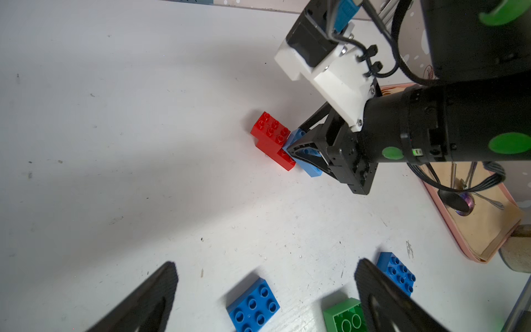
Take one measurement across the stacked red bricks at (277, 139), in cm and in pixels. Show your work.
Actual size ≈ 4.8 cm
Edges: (266, 154), (287, 128)
Size in the image = sqrt((287 - 266)^2 + (154 - 128)^2) = 33 px
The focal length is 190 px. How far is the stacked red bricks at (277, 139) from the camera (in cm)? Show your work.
Distance from the camera = focal length * actual size / size in the image = 190 * 4.8 / 33 = 27.6 cm
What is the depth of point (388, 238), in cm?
31.0
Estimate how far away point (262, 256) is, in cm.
23.6
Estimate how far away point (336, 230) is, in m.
0.283
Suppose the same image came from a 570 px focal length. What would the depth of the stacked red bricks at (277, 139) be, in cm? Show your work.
Distance from the camera = focal length * actual size / size in the image = 570 * 4.8 / 33 = 82.9 cm
